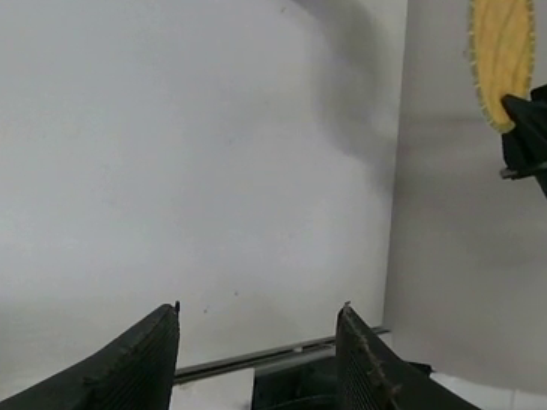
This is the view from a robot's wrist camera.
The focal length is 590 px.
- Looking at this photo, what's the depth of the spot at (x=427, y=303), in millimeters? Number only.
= 863
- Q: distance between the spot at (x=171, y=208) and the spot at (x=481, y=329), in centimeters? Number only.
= 54.7
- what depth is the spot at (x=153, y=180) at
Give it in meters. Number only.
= 0.441
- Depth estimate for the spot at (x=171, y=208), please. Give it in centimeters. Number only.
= 46.0
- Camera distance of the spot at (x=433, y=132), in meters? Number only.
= 0.880
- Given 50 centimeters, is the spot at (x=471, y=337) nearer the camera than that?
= no
